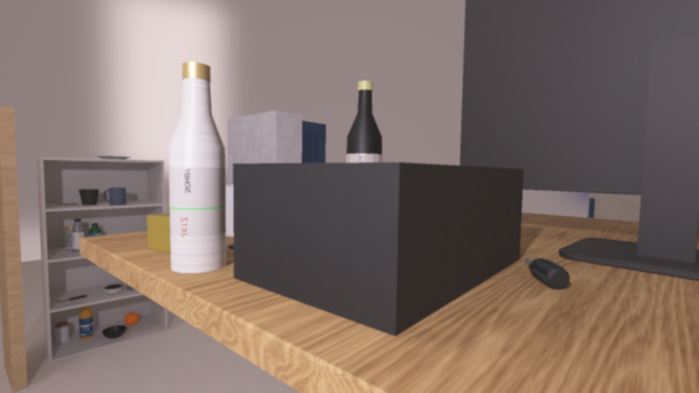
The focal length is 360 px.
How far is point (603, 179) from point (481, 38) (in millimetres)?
312

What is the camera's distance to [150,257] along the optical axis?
462 millimetres

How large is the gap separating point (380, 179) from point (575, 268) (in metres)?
0.329

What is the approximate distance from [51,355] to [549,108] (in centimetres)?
234.7

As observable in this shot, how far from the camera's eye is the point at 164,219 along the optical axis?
48.7cm

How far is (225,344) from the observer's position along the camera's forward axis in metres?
0.290

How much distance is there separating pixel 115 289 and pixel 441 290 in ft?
7.339

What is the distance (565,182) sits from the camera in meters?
0.552

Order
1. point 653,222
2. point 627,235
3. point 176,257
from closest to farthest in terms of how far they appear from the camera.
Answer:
point 176,257 → point 653,222 → point 627,235

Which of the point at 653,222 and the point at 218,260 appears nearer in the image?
the point at 218,260

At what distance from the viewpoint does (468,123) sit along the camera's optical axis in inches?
26.15

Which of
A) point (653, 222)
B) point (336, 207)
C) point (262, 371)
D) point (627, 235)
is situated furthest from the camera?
point (262, 371)

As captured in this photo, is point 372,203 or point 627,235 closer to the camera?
point 372,203

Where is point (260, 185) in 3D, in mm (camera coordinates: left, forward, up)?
(84, 340, 11)

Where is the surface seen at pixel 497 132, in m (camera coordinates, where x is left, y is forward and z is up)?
(-0.256, 0.626, 0.110)

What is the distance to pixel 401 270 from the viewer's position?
0.250m

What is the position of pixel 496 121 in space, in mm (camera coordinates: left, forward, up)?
(-255, 626, 131)

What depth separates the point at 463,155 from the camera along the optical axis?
673 millimetres

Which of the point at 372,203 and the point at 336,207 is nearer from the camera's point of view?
the point at 372,203

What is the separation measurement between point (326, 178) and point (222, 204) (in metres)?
0.185

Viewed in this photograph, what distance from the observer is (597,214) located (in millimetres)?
2174

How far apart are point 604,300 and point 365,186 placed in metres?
0.252

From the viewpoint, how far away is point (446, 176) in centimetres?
29.6
